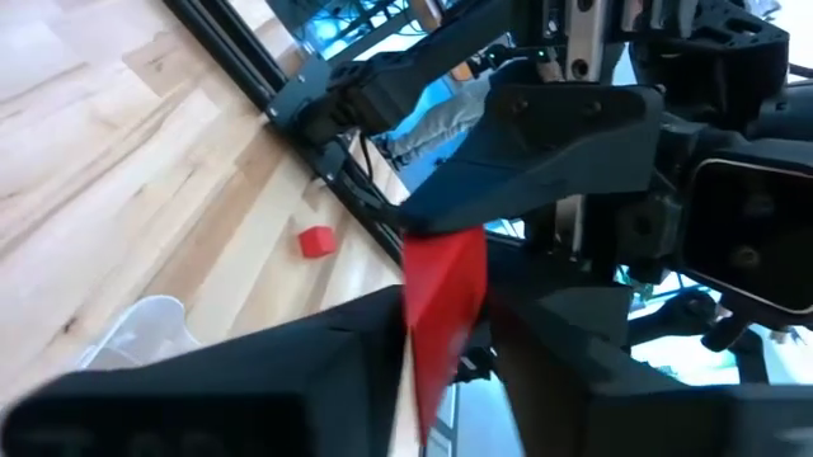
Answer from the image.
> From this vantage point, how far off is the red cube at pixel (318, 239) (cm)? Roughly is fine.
approx. 48cm
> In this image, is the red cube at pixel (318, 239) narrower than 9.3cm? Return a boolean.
true
